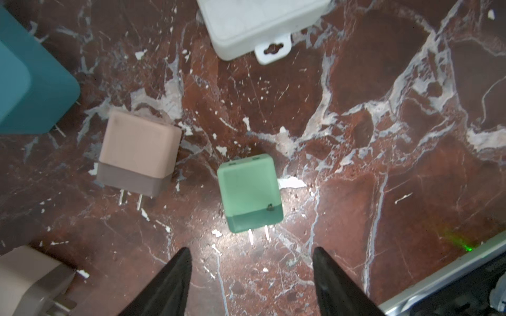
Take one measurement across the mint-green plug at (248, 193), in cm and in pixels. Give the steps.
Actual size ≈ 4.1 cm
Edge pixels: (221, 199), (279, 187)
Apparent size = √((279 − 221)² + (199 − 187)²) = 59 px
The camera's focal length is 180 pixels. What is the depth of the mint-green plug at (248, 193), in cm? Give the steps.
Distance = focal length × actual size ÷ apparent size = 180 × 4.1 ÷ 59 = 12.5 cm
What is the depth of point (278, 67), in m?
0.136
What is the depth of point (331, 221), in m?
0.158
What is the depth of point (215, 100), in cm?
13.7
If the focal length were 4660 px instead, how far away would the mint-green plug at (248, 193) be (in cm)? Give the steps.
Distance = focal length × actual size ÷ apparent size = 4660 × 4.1 ÷ 59 = 323.8 cm
